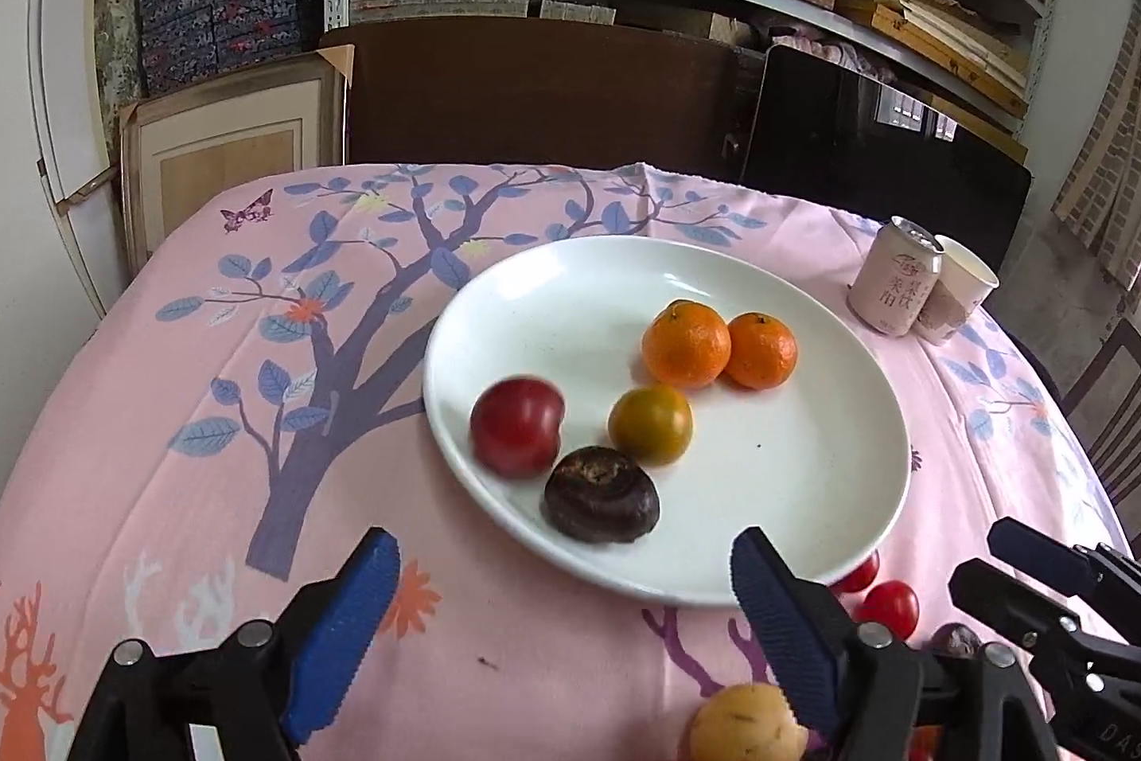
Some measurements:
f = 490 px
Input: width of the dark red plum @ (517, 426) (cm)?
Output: About 4cm across.
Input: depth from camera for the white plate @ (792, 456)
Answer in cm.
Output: Its depth is about 24cm.
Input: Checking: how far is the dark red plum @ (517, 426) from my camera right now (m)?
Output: Close to 0.19m.
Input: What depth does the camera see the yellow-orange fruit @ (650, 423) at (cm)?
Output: About 21cm from the camera.
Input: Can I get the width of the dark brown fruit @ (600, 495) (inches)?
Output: Roughly 2in.
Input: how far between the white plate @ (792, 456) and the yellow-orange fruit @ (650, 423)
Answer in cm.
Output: Around 9cm, point to point.
